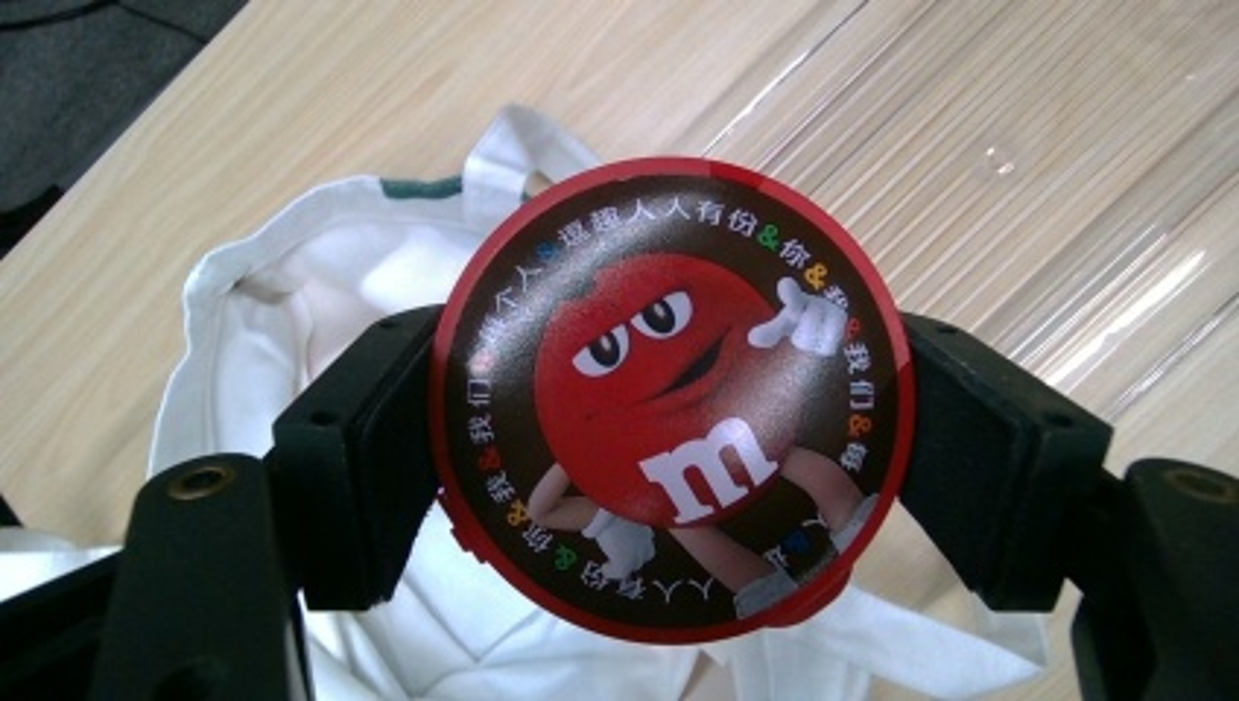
Question: Depth estimate for the round red candy tin at <673, 369>, please.
Answer: 3 inches

Question: I need the width of the round red candy tin at <673, 369>.
Answer: 2 inches

